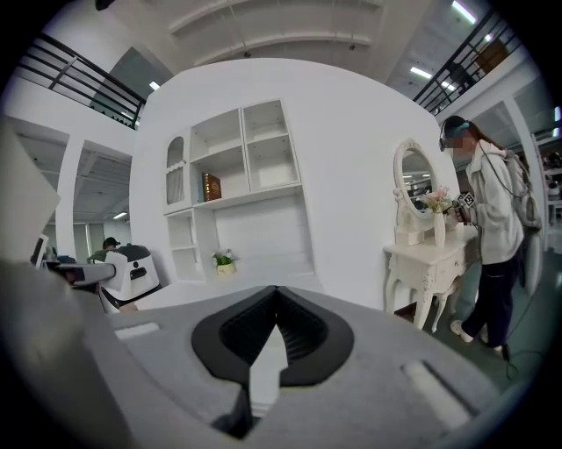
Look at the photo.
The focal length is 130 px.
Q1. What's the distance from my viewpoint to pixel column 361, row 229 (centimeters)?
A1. 90.7

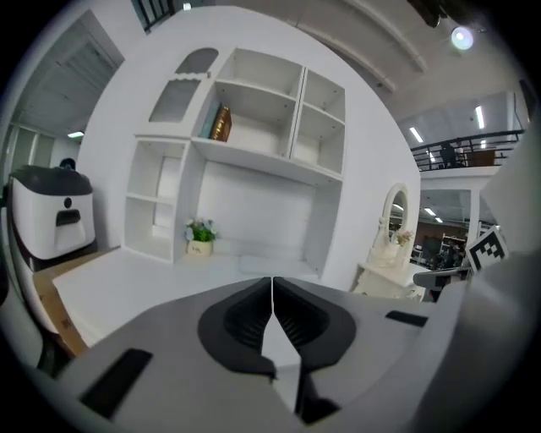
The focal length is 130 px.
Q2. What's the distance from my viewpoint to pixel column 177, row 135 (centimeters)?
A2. 37.4

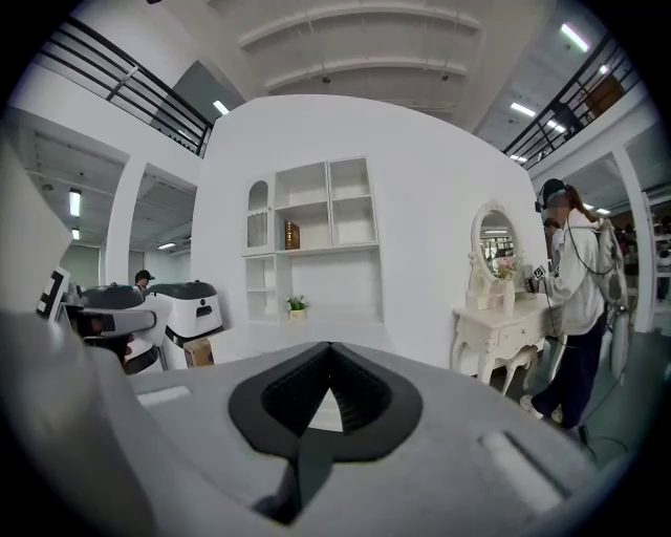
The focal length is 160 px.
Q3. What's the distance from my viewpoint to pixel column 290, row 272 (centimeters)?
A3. 127.2

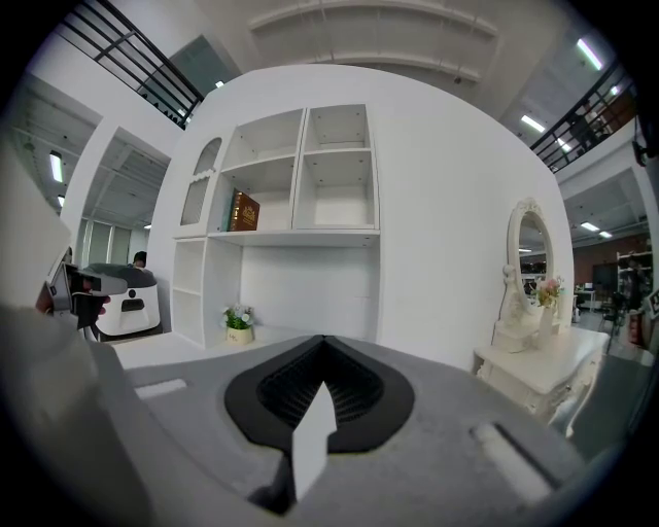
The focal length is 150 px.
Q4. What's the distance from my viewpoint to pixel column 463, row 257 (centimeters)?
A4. 62.6

